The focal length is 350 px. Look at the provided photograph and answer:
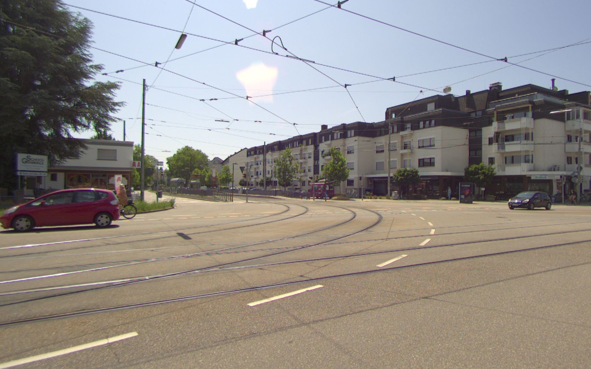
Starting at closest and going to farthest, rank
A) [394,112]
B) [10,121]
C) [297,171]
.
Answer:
[10,121] → [394,112] → [297,171]

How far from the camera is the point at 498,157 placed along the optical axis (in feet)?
158

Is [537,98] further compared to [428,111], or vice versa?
[428,111]

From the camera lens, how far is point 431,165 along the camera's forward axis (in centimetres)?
5062

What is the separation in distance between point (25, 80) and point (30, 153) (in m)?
5.33

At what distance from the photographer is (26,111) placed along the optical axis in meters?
29.8

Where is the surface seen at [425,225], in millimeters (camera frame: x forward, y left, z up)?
(14020, -5204, -1577)

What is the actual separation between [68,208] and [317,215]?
10888mm

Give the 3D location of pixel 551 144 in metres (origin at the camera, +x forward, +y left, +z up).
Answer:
(45.21, -32.92, 4.93)

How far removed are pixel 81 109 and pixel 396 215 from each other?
24.3 m

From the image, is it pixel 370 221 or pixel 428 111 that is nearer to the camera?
pixel 370 221

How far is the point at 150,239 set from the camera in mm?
9880

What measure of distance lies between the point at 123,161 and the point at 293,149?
130 ft

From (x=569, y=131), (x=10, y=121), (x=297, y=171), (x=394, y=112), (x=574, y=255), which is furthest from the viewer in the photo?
(x=297, y=171)

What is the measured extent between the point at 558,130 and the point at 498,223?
135 feet

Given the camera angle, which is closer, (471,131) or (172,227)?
(172,227)

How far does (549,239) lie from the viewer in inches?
419

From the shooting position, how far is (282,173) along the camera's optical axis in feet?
211

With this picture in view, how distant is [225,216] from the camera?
57.1 feet

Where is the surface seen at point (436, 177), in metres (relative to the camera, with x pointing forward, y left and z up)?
(53.46, -21.49, 0.99)

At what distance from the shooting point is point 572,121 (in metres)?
45.4

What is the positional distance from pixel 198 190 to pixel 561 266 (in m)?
51.0

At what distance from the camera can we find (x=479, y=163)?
45.8 meters
